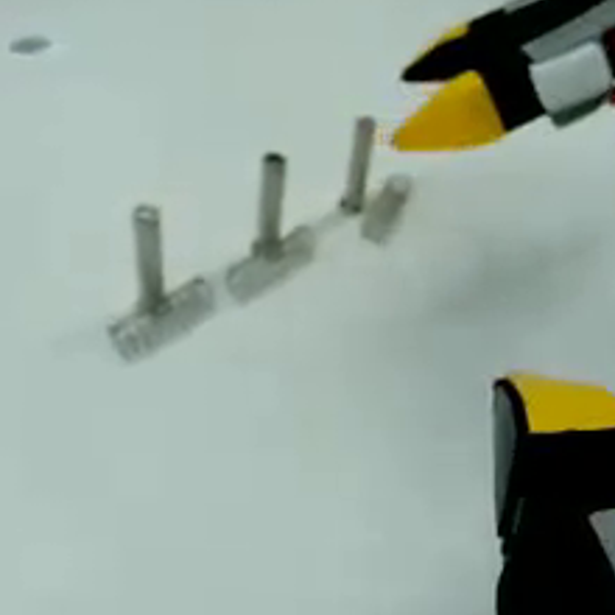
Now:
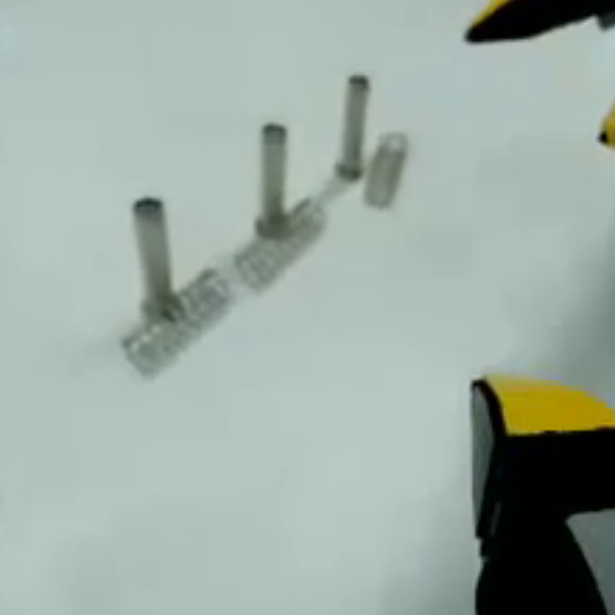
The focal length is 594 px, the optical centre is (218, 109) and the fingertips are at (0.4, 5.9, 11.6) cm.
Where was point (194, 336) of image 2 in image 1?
[179, 336]
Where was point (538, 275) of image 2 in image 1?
[524, 321]
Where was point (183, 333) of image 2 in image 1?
[169, 331]
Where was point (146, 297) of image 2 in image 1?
[139, 297]
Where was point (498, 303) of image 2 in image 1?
[484, 344]
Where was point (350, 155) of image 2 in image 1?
[354, 191]
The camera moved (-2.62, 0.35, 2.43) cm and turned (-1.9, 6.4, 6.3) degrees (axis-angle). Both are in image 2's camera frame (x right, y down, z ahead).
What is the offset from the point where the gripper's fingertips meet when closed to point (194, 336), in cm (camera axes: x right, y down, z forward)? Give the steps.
Match in image 1: (179, 336)
Lens distortion: small
With the camera's turn undone = (179, 336) rotated by (1.9, -6.4, -6.3) degrees = (137, 323)
Disparity in x = 137 − 194 = -57 px
Pixels from centre = 137 − 218 = -81 px
Depth = (focal length × move right − pixels from centre × move ahead) ÷ disparity = (594 × (-2.62) − (-81) × 2.43) ÷ (-57) = (-1556.28 − (-196.83)) ÷ (-57) = -1359.45 ÷ (-57) = 23.9 cm
Right of the camera ≈ -1.0 cm
Down from the camera ≈ 9.7 cm
Offset = (right, down, depth) − fingertips = (-1.0, 9.7, 23.9) − (0.4, 5.9, 11.6) = (-1.4, 3.8, 12.3) cm
If I closed now, would that point be between the fingertips? no
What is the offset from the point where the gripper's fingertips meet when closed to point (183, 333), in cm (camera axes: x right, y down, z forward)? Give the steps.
Match in image 1: (169, 331)
Lens distortion: small
With the camera's turn undone = (169, 331) rotated by (1.9, -6.4, -6.3) degrees = (126, 319)
Disparity in x = 126 − 183 = -57 px
Pixels from centre = 126 − 218 = -92 px
Depth = (focal length × move right − pixels from centre × move ahead) ÷ disparity = (594 × (-2.62) − (-92) × 2.43) ÷ (-57) = (-1556.28 − (-223.56)) ÷ (-57) = -1332.72 ÷ (-57) = 23.4 cm
Right of the camera ≈ -1.5 cm
Down from the camera ≈ 9.4 cm
Offset = (right, down, depth) − fingertips = (-1.5, 9.4, 23.4) − (0.4, 5.9, 11.6) = (-1.9, 3.5, 11.8) cm
If I closed now, would that point be between the fingertips? no
